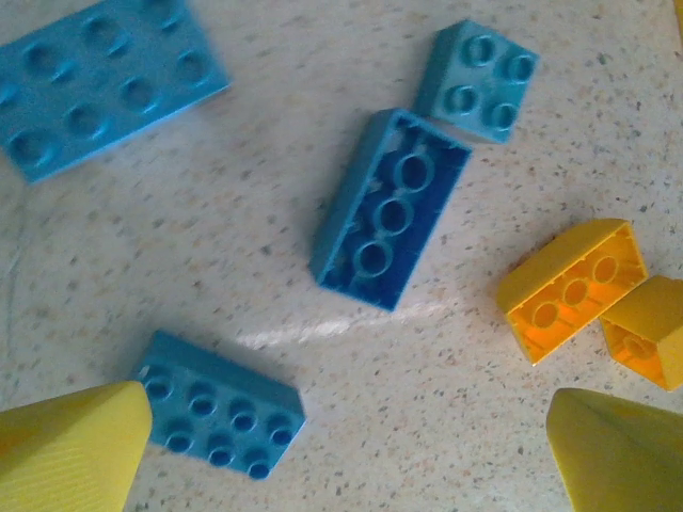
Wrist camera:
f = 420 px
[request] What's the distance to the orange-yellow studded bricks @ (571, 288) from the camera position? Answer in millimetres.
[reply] 174
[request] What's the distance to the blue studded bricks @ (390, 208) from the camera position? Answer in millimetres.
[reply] 145
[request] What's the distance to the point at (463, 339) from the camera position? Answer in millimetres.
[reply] 191
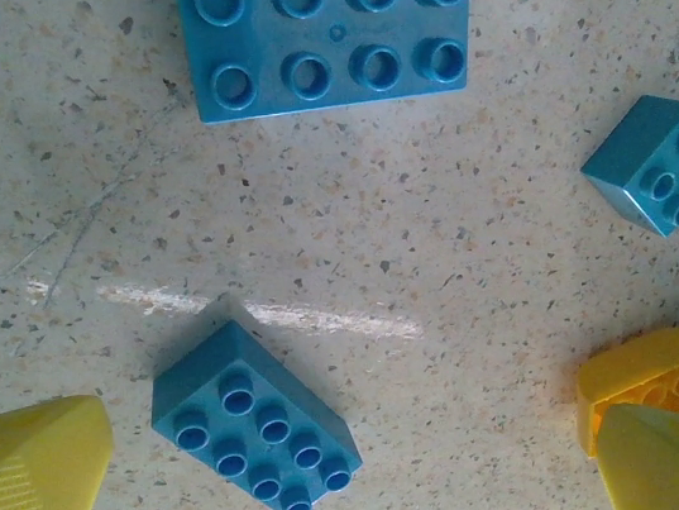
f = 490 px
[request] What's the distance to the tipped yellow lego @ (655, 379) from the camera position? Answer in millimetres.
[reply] 190
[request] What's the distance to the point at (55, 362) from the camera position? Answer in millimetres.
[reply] 138
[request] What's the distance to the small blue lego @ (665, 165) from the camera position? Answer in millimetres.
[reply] 147
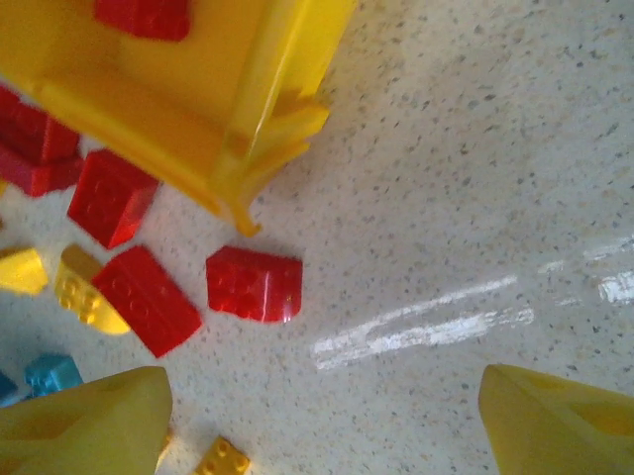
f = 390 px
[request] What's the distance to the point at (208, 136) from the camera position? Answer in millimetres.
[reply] 183
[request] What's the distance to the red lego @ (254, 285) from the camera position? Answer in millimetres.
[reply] 196
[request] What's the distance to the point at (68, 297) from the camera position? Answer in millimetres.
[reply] 250
